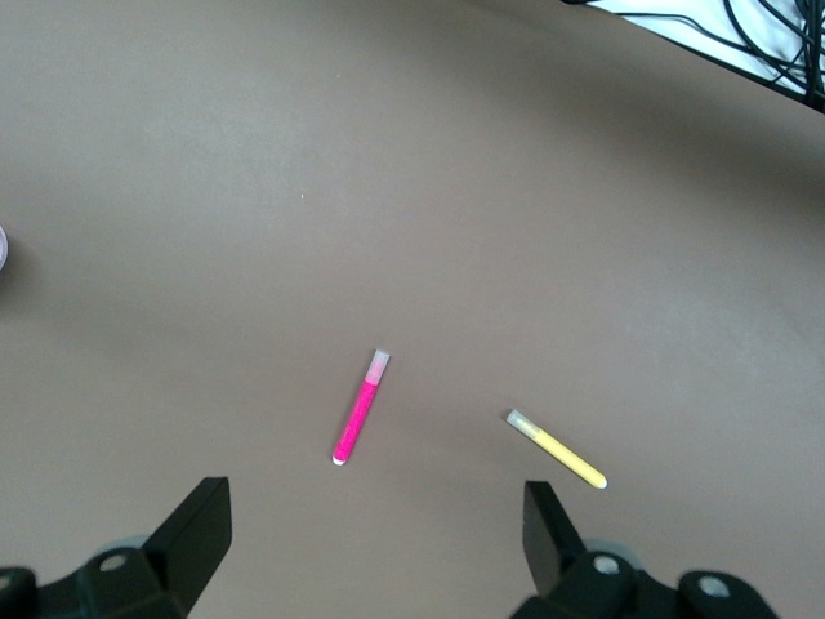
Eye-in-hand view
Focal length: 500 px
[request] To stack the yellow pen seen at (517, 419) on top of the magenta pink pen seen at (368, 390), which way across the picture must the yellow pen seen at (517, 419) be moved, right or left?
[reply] left
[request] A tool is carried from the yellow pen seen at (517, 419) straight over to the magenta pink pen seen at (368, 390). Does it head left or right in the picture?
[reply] left
